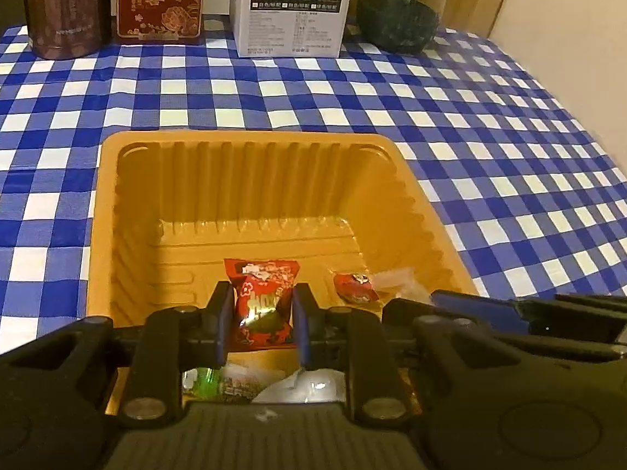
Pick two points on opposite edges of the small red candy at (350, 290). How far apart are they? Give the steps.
Physical span: about 2.5 cm
Endpoints: (335, 290), (373, 290)
Span in the image = 373 - 335 = 38 px
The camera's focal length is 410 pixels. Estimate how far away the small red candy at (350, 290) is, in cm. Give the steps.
Distance from the camera = focal length * physical span / span in the image = 410 * 2.5 / 38 = 27.0 cm
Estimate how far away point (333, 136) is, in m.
0.296
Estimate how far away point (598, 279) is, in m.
0.300
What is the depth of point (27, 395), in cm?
5.6
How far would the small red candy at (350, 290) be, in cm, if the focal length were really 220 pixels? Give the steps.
Distance from the camera = focal length * physical span / span in the image = 220 * 2.5 / 38 = 14.5 cm
